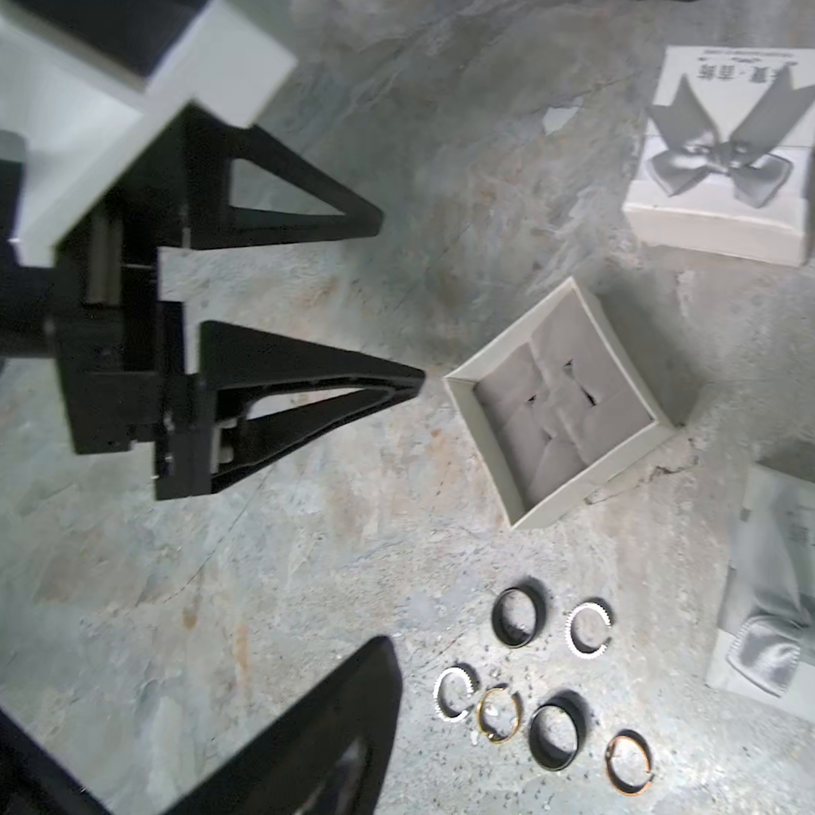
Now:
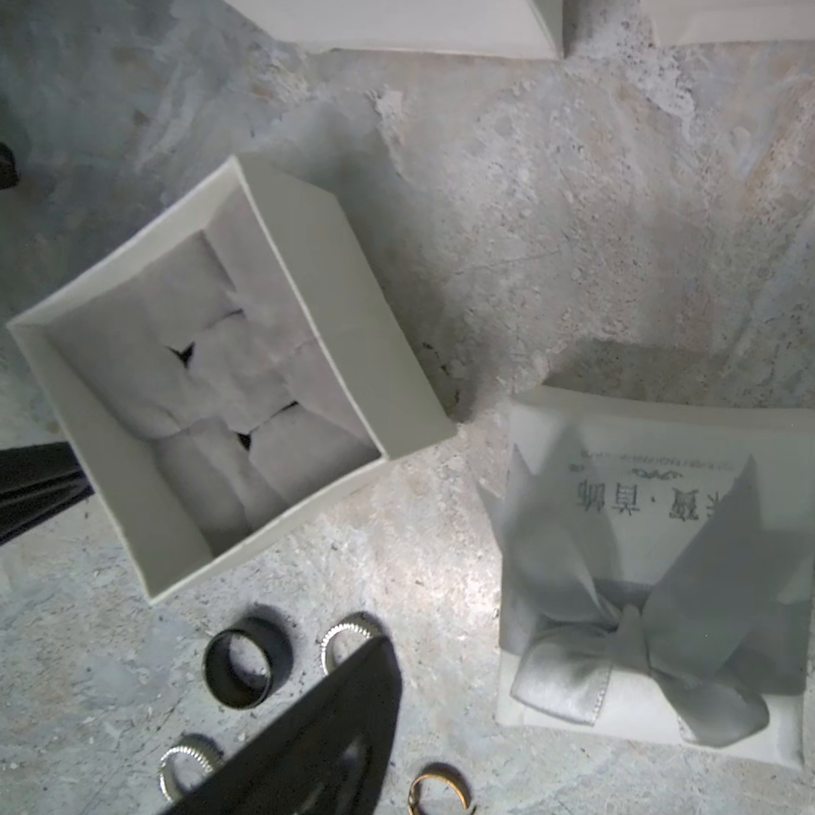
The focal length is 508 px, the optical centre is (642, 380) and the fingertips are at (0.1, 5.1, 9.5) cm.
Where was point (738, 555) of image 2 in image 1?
out of view
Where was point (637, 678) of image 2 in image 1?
out of view
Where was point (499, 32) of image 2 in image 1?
[771, 252]
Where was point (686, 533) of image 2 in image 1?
out of view
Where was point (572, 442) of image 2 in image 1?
[790, 496]
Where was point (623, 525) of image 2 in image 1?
out of view
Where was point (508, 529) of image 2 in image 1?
[738, 542]
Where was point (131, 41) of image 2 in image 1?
[543, 226]
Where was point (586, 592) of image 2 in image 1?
[790, 595]
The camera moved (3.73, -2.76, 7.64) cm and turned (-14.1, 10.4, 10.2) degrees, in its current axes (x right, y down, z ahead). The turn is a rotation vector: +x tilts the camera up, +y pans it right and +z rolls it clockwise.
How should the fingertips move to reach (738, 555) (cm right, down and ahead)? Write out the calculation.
Same point in image 1: out of view, so can't triangulate
Depth ~ 11.5 cm
Right of the camera ~ 2.1 cm
Down from the camera ~ 3.7 cm
Offset = (right, down, depth) - fingertips = (2.1, 3.7, 11.5) - (0.1, 5.1, 9.5) = (2.0, -1.4, 2.0) cm
Would the fingertips close on that exact spot? no
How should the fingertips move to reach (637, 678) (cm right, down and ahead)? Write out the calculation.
Same point in image 1: out of view, so can't triangulate
Depth ~ 11.0 cm
Right of the camera ~ -0.1 cm
Down from the camera ~ 6.0 cm
Offset = (right, down, depth) - fingertips = (-0.1, 6.0, 11.0) - (0.1, 5.1, 9.5) = (-0.2, 0.9, 1.5) cm
Would the fingertips close on that exact spot? maybe
